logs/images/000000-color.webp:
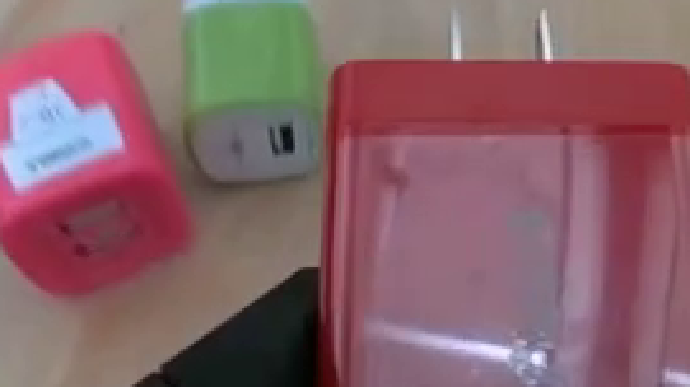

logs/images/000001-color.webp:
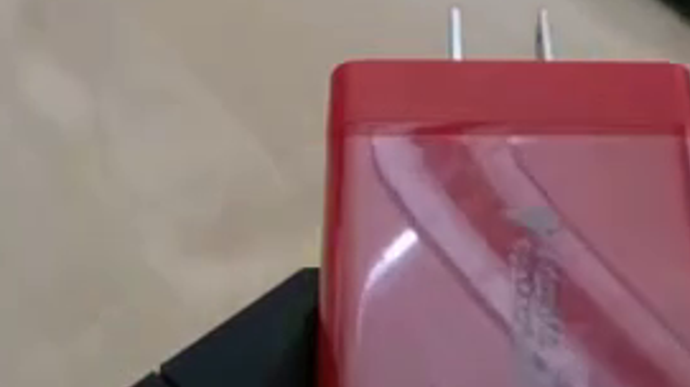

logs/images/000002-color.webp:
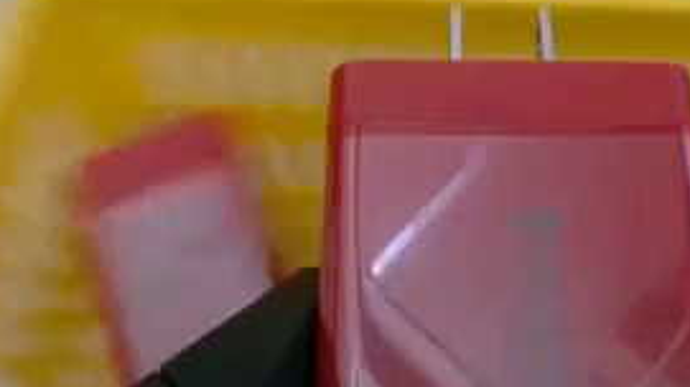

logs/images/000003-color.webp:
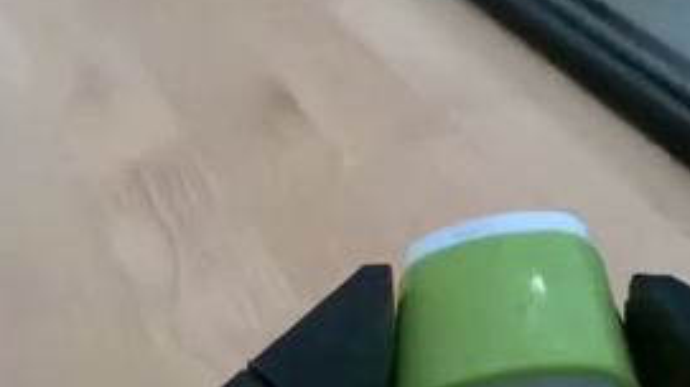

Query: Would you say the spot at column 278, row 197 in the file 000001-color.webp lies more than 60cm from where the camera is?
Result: no
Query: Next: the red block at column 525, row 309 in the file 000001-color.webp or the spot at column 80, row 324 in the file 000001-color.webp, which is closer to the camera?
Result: the red block at column 525, row 309 in the file 000001-color.webp
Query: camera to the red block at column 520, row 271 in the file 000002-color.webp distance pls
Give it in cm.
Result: 8.3cm
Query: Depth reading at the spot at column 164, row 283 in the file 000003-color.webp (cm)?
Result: 28.9cm
